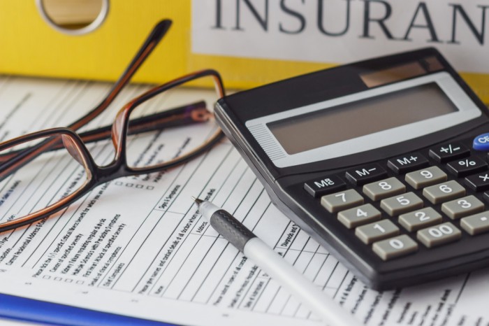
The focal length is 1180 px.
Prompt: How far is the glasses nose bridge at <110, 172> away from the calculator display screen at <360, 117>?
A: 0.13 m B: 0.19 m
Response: A: 0.13 m

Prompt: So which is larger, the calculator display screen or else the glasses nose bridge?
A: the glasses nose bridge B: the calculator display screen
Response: B: the calculator display screen

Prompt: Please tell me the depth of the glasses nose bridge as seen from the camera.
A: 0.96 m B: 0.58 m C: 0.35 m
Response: B: 0.58 m

